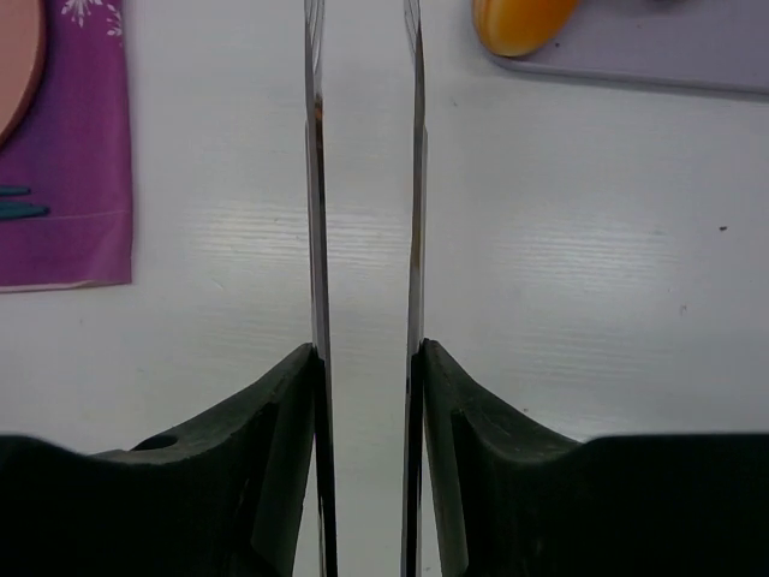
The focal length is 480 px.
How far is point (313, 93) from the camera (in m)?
0.297
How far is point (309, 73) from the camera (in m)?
0.298
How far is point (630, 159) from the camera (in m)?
0.268
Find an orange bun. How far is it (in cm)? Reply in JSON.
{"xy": [511, 27], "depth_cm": 24.4}
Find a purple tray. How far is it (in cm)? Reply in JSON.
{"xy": [681, 42], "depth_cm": 26.3}
